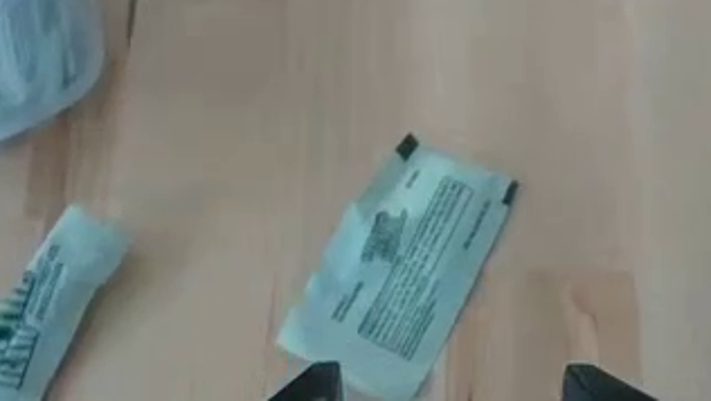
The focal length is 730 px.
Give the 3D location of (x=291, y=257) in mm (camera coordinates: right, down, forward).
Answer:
(-15, 14, 178)

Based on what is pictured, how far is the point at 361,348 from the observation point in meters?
0.165

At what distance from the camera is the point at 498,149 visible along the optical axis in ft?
0.592

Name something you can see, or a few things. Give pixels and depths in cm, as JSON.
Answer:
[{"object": "flat sachet", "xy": [403, 266], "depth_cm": 16.9}]

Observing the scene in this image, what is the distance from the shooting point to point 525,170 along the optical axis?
177mm

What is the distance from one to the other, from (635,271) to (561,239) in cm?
1.8

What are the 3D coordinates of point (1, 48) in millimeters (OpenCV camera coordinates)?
(-88, -37, 189)

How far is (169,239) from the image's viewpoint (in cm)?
18.4

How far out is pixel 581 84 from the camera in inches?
7.24

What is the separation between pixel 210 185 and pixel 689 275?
118mm

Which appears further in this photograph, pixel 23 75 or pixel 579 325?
pixel 23 75

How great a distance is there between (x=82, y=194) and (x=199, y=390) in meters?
0.062

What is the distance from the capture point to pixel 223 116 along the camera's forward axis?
0.643ft

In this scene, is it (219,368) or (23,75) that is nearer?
(219,368)

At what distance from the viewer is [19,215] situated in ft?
0.635

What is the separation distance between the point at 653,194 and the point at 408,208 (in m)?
0.058

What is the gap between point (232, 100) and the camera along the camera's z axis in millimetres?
197
